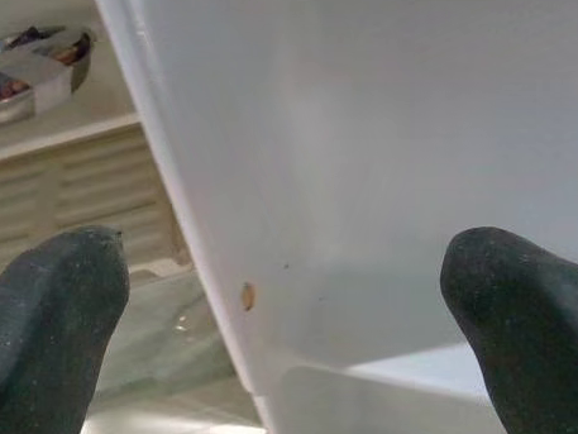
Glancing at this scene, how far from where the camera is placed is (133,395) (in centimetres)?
63.6

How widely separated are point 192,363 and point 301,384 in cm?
38.1

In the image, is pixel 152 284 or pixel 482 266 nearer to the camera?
pixel 482 266

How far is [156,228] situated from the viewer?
1.687ft

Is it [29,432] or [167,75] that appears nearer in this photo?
[29,432]

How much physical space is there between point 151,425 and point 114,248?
1.956 ft

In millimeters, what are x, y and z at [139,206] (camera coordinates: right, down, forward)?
(-162, -10, 542)

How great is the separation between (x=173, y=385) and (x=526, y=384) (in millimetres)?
618

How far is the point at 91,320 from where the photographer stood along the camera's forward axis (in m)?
0.08

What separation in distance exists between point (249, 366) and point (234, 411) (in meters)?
0.41

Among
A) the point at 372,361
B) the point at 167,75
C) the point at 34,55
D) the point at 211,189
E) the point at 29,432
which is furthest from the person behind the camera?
the point at 34,55

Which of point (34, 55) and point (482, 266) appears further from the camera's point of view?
point (34, 55)

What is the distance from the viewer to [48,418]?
6.6 cm

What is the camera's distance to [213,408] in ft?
2.04

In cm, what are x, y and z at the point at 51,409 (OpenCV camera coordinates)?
(-3.3, 2.6, 6.7)

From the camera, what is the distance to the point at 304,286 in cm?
25.8

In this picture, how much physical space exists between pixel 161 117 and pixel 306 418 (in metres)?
0.22

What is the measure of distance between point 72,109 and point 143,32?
0.29 meters

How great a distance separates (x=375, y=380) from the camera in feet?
0.81

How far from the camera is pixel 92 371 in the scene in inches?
3.39

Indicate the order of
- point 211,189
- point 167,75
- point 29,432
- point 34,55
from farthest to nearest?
point 34,55, point 211,189, point 167,75, point 29,432

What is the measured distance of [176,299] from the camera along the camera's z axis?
0.52 m

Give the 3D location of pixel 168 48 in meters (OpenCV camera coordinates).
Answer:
(-0.036, -0.050, 0.150)
